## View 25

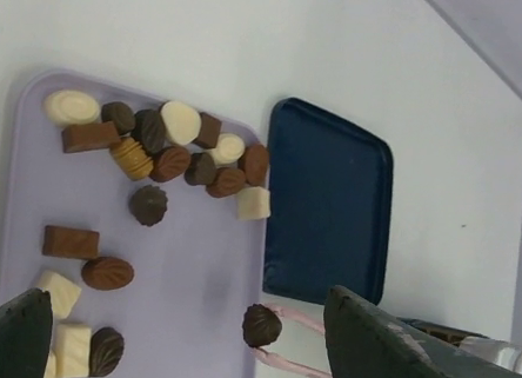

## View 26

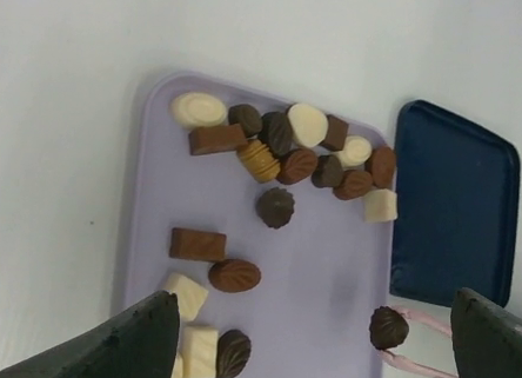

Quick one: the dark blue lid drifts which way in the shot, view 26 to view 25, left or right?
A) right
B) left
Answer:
B
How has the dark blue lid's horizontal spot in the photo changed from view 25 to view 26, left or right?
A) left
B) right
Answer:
B
